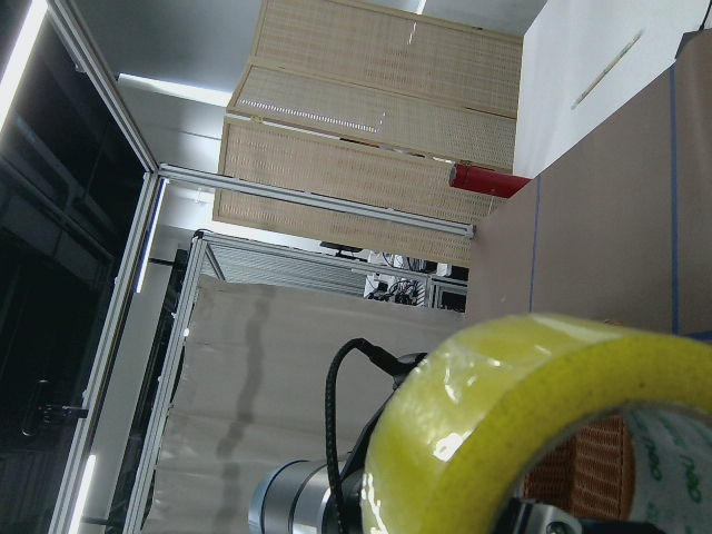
3D distance between the surface at (122,299) and the surface at (606,517): 1198 millimetres
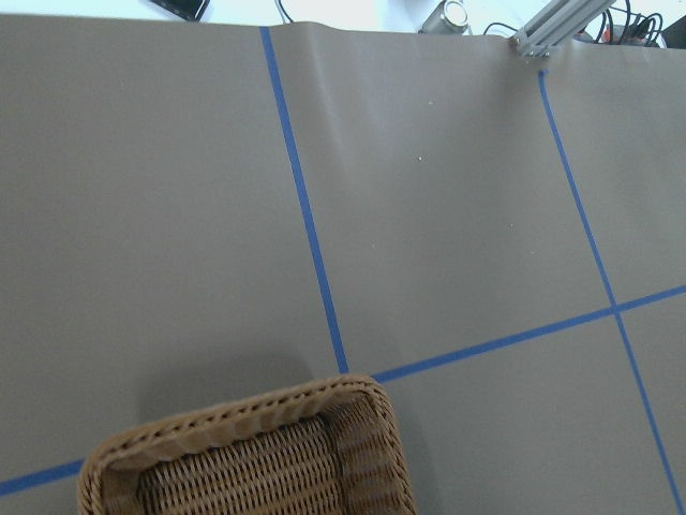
3D distance between the surface at (373,500) and the surface at (370,283): 209 millimetres
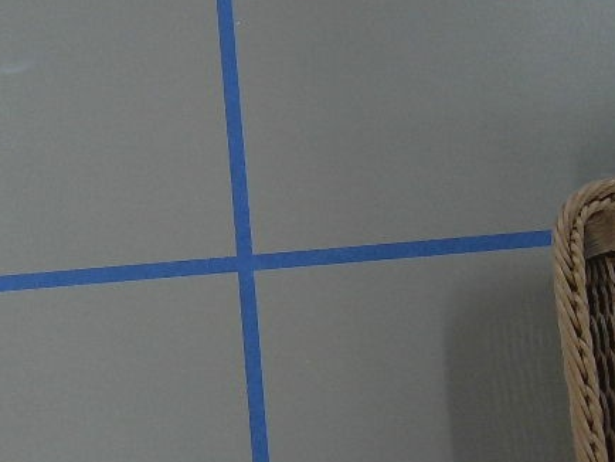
3D distance between the surface at (498,224) and the surface at (175,158): 209 millimetres
